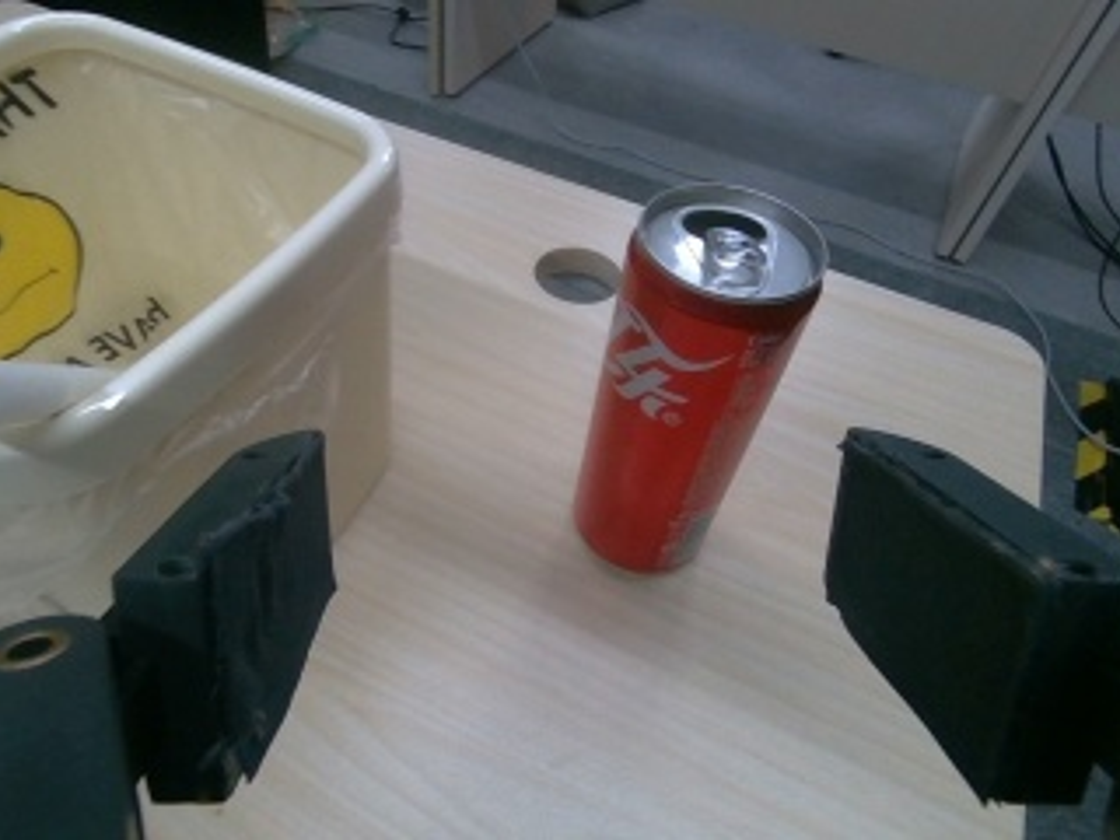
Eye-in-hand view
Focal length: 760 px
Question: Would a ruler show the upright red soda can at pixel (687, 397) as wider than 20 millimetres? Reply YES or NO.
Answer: YES.

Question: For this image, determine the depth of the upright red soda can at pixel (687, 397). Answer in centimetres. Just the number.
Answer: 22.7

